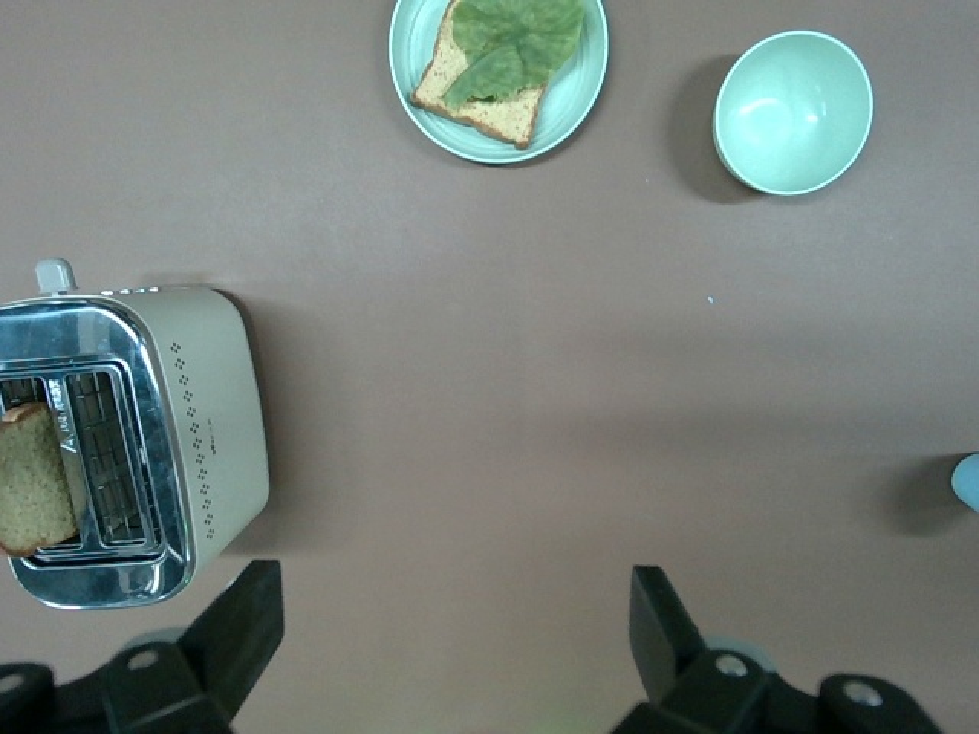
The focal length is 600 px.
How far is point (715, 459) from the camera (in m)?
0.617
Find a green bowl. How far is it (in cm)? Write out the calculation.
Pixel: (793, 113)
Edge pixels: (718, 93), (867, 130)
Apparent size = sqrt((867 - 718)**2 + (130 - 93)**2) = 154 px
Real size ~ 13.2 cm
Depth = focal length * real size / apparent size = 600 * 13.2 / 154 = 51.4 cm
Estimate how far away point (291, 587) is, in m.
0.658
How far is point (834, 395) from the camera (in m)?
0.601
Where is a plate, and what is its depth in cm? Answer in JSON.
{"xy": [575, 84], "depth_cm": 54.6}
